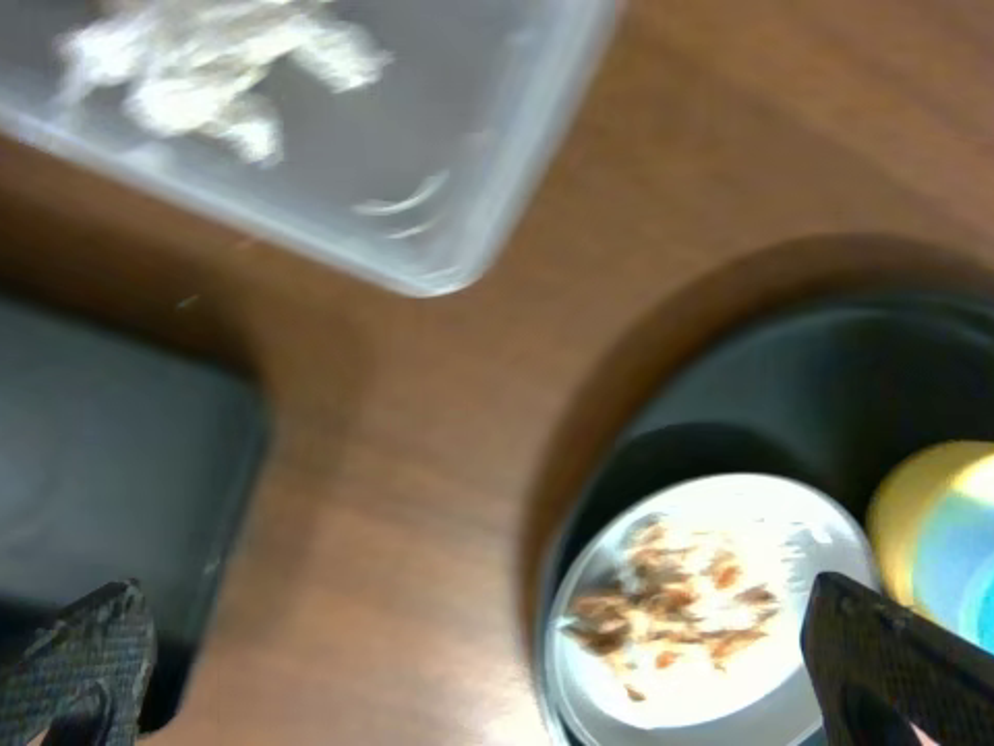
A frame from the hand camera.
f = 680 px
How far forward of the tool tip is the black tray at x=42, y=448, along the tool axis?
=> 20.4 centimetres in the pointing direction.
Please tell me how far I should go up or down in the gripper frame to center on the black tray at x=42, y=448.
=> Shift 10.2 centimetres down.
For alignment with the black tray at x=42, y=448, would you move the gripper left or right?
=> Hmm, left.
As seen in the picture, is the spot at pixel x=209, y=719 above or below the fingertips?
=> The spot at pixel x=209, y=719 appears below the fingertips in the picture.
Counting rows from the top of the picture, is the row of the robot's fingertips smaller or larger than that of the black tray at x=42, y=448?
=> The row number is larger for the robot's fingertips.
